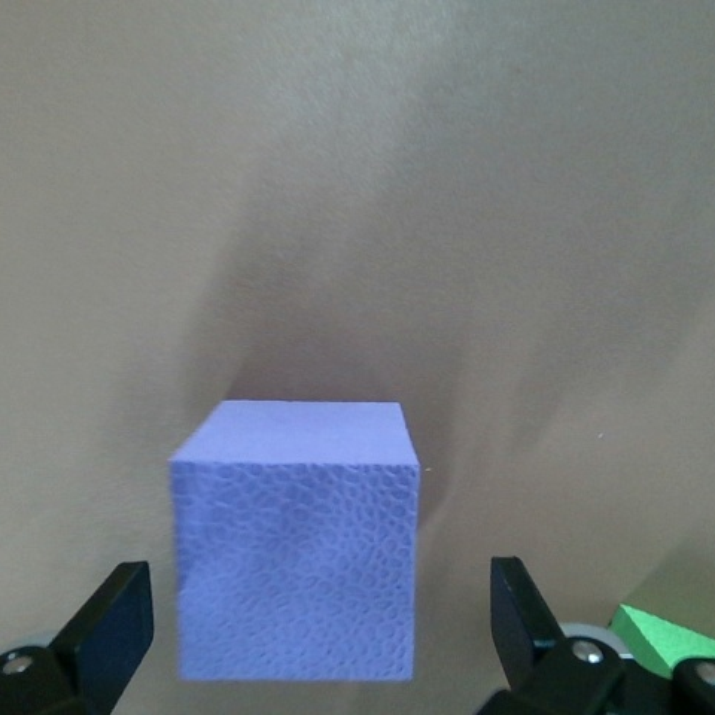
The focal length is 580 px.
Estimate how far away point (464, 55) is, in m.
0.18
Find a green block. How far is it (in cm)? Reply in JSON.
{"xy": [659, 644], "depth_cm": 19.3}
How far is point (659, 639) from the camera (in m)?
0.20
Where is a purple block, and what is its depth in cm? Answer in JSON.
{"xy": [298, 492], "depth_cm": 13.8}
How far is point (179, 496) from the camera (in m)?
0.14
